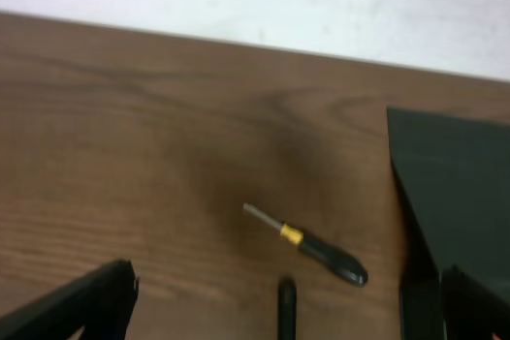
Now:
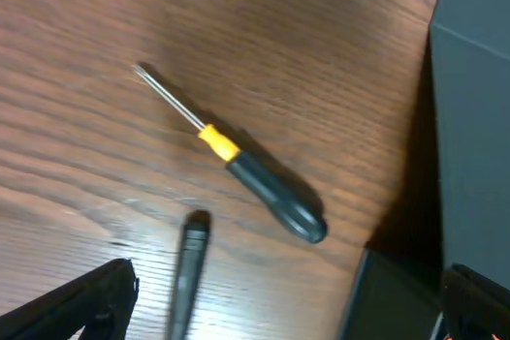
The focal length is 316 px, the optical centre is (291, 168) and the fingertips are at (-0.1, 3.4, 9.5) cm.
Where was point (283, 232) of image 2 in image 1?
[340, 283]
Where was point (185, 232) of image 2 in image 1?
[280, 293]
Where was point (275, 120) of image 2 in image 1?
[320, 219]
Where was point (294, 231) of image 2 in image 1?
[346, 279]
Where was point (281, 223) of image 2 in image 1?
[337, 275]
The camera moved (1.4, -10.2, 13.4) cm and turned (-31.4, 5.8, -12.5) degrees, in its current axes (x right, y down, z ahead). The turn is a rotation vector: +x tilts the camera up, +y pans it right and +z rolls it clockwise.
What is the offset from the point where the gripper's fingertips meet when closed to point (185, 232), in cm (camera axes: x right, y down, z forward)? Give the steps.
Match in image 1: (280, 293)
Lens distortion: small
Without the rotation = (280, 293) rotated by (31.4, -5.8, 12.5) degrees = (242, 106)
Disparity in y = 106 - 232 = -126 px
Pixels from centre = 106 - 168 = -62 px
Depth = (focal length × move down - pixels from centre × move ahead) / disparity = (316 × (-10.2) - (-62) × 13.4) / (-126) = (-3223.2 - (-830.8)) / (-126) = -2392.4 / (-126) = 19.0 cm
Right of the camera = (x - centre x) × depth / focal length = (185 - 291) × 19.0 / 316 = -6.4 cm
Down from the camera = (y - centre y) × depth / focal length = (232 - 168) × 19.0 / 316 = 3.8 cm
Offset = (right, down, depth) - fingertips = (-6.4, 3.8, 19.0) - (-0.1, 3.4, 9.5) = (-6.3, 0.4, 9.5) cm
Between the fingers? no
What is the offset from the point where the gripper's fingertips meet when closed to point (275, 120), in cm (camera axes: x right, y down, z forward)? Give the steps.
Match in image 1: (320, 219)
Lens distortion: small
Without the rotation = (320, 219) rotated by (31.4, -5.8, 12.5) degrees = (296, 42)
Disparity in y = 42 - 120 = -78 px
Pixels from centre = 42 - 168 = -126 px
Depth = (focal length × move down - pixels from centre × move ahead) / disparity = (316 × (-10.2) - (-126) × 13.4) / (-78) = (-3223.2 - (-1688.4)) / (-78) = -1534.8 / (-78) = 19.7 cm
Right of the camera = (x - centre x) × depth / focal length = (275 - 291) × 19.7 / 316 = -1.0 cm
Down from the camera = (y - centre y) × depth / focal length = (120 - 168) × 19.7 / 316 = -3.0 cm
Offset = (right, down, depth) - fingertips = (-1.0, -3.0, 19.7) - (-0.1, 3.4, 9.5) = (-0.9, -6.4, 10.2) cm
Between the fingers? no
